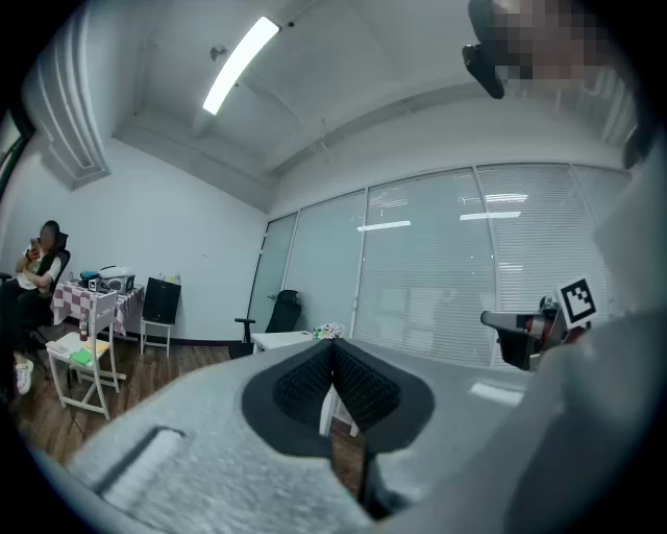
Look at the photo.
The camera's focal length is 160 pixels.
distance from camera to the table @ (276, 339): 1.123 m
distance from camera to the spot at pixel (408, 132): 1.506 m
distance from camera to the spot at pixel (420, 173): 1.314 m
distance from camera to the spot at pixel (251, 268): 2.642 m
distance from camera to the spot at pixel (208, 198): 2.012 m
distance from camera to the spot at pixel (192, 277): 1.859 m
